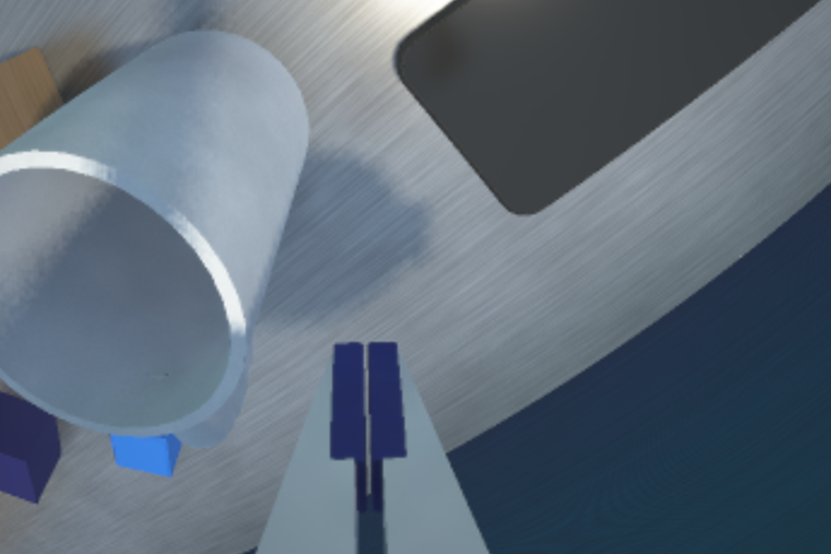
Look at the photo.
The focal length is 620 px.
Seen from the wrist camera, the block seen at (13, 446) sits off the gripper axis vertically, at 12 centimeters down.
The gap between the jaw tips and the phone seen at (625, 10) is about 13 centimeters.
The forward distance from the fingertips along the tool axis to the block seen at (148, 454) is 7 centimeters.
